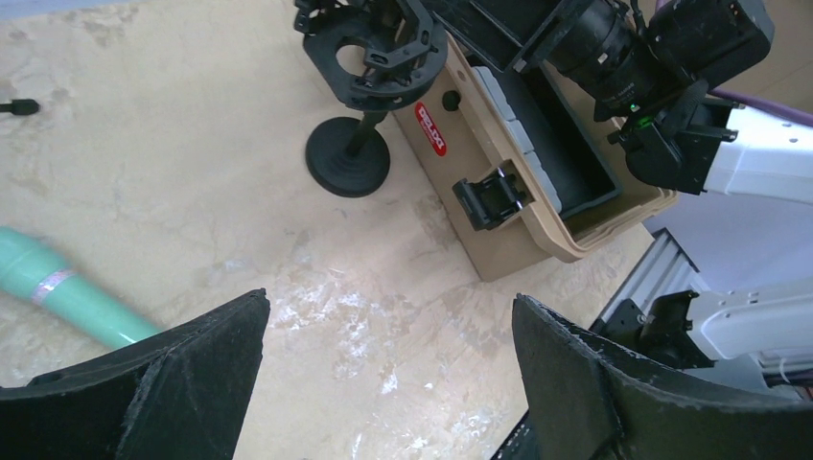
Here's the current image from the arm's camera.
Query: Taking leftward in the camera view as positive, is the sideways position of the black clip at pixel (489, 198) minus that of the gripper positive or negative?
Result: negative
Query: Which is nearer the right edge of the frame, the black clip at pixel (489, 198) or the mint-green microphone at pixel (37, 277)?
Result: the black clip
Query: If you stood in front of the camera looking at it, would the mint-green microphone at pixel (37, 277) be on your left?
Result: no
